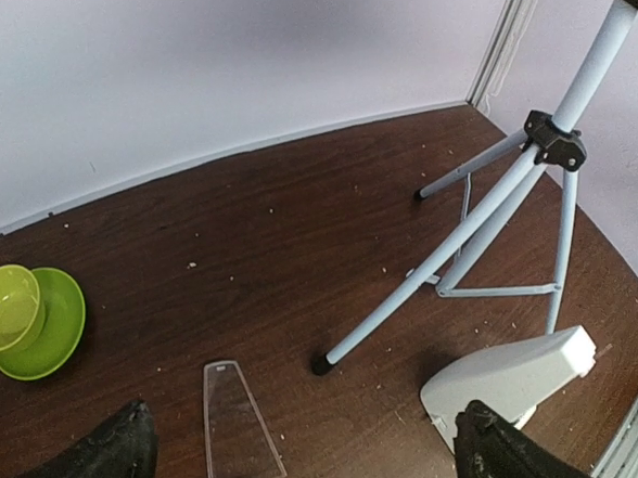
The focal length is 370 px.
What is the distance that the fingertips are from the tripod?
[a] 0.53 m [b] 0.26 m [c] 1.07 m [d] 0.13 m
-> b
